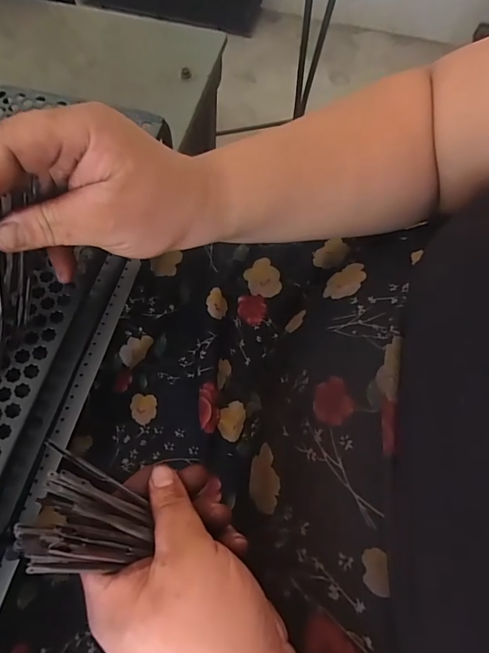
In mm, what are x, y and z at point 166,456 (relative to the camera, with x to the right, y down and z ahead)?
(-66, 108, 349)

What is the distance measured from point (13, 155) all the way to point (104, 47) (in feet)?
1.234

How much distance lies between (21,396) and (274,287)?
9.20 inches

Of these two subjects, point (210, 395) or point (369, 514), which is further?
point (210, 395)

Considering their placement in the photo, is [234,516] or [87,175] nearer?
[87,175]

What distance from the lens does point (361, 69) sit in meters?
1.291

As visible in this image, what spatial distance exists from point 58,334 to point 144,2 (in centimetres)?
144.5

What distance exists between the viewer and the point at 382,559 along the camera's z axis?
221 millimetres

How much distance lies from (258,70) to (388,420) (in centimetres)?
132.0

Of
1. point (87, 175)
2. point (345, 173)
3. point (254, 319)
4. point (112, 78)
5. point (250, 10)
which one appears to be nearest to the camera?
point (87, 175)

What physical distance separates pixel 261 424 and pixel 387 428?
4.16 inches

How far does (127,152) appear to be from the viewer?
0.195 m

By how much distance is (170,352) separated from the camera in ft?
1.231

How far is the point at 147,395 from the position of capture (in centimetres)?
36.4

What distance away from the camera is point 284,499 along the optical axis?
0.265 m

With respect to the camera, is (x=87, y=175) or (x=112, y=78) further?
(x=112, y=78)

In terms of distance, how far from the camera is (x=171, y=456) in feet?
1.142

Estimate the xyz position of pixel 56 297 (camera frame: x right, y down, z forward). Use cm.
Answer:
(-11.8, -1.8, 25.6)

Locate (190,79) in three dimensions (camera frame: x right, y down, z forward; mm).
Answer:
(-62, -279, 467)

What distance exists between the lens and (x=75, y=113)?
18.4 cm

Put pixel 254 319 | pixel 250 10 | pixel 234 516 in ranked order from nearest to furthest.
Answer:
pixel 234 516 → pixel 254 319 → pixel 250 10

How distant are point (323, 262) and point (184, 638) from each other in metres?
0.303

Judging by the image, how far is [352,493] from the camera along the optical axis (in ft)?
0.785
